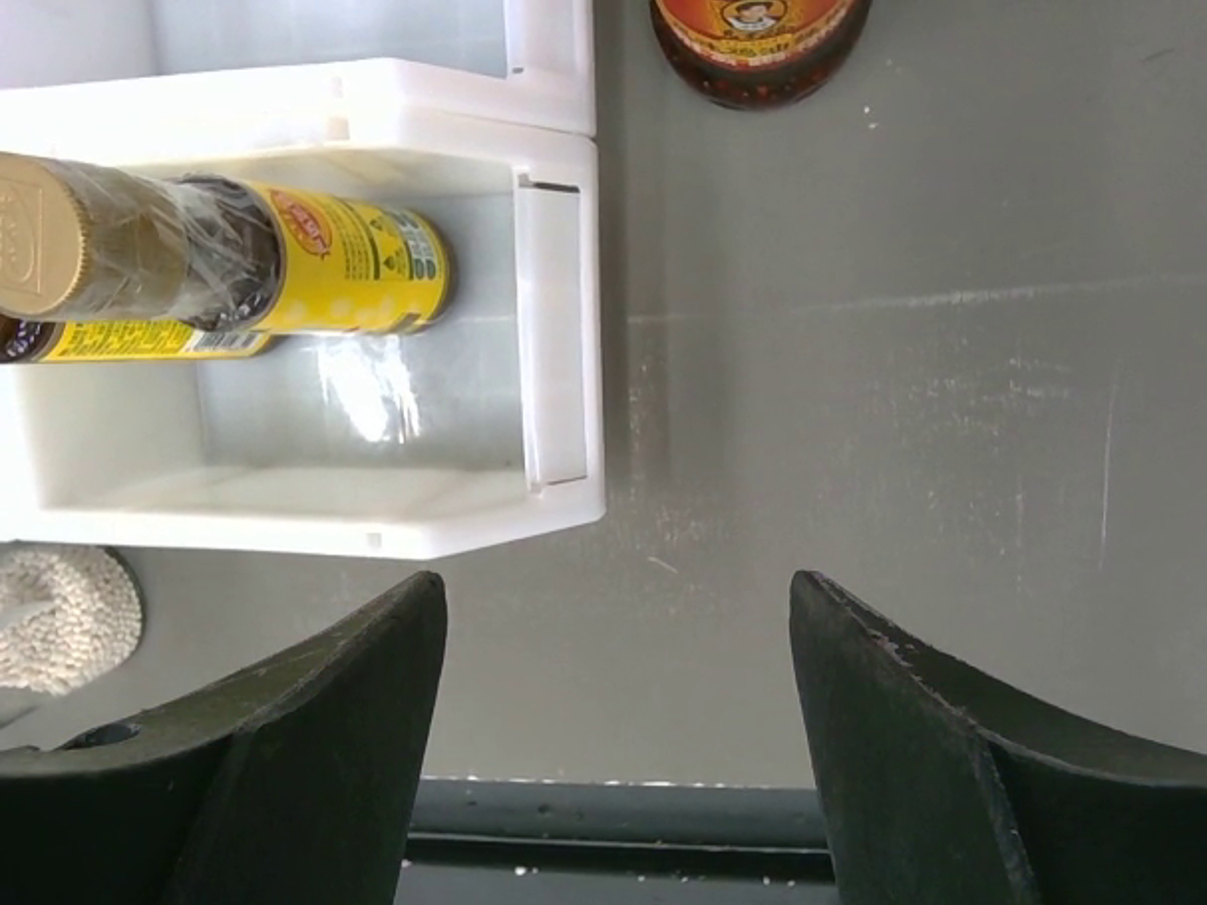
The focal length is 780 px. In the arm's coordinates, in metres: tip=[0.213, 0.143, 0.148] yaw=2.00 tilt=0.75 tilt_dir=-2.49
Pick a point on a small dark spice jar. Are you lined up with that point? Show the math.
Small dark spice jar: at (752, 52)
Going straight down, the gripper lands at: (697, 482)
Gap right in the image ≈ 0.019 m
Gap up in the image ≈ 0.122 m
Image right, in the arm's axes = (cos(yaw), sin(yaw)) = (cos(2.00), sin(2.00)) = (-0.416, 0.909)
Image up, in the arm's axes = (-sin(yaw), cos(yaw)) = (-0.909, -0.416)
Move = gap right × image right + gap up × image up = 0.019 × (-0.416, 0.909) + 0.122 × (-0.909, -0.416) = (-0.119, -0.033) m
Goal = tip + move = (0.213, 0.143) + (-0.119, -0.033) = (0.094, 0.110) m
Distance to move = √((-0.119)² + (-0.033)²) = 0.123 m
Lined up (within 0.02 m)? 0.123 ≥ 0.02, so no
